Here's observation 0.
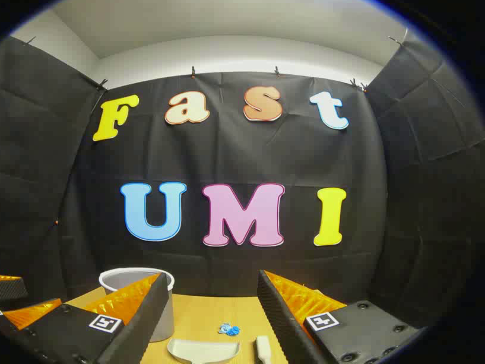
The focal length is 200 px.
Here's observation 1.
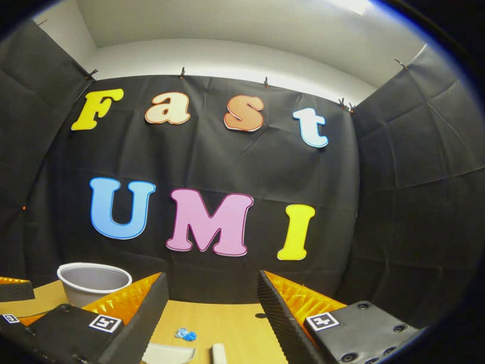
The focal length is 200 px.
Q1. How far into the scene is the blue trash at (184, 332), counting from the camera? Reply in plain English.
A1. I'd estimate 42.8 centimetres.

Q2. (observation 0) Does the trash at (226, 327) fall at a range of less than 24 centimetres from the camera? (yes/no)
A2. no

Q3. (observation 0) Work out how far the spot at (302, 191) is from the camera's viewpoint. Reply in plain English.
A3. The spot at (302, 191) sits about 82.9 centimetres away.

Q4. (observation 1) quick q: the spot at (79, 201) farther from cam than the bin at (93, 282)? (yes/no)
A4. yes

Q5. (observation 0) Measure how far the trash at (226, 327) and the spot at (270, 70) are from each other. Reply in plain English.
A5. 145.4 centimetres

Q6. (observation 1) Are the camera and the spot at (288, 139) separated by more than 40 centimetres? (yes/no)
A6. yes

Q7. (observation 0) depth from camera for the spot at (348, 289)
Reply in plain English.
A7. Estimated at 77.5 centimetres.

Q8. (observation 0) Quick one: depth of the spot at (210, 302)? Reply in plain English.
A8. It's about 69.6 centimetres away.

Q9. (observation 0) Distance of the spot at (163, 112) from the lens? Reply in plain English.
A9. The depth is 85.0 centimetres.

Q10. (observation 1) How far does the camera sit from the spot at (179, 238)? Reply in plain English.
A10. It's 73.5 centimetres away.

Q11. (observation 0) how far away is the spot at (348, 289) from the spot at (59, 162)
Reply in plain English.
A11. Somewhere around 168.0 centimetres.

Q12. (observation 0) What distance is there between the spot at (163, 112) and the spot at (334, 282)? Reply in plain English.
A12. Close to 132.8 centimetres.

